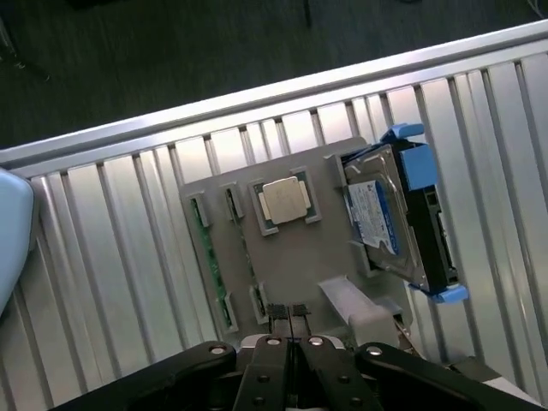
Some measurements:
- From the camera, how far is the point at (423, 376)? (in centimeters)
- 8.7 centimeters.
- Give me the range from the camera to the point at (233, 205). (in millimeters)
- 339 millimeters.
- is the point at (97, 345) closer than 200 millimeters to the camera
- No.
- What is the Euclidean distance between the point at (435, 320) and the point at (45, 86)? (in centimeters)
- 138.3 centimeters.
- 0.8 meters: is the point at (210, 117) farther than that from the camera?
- No.
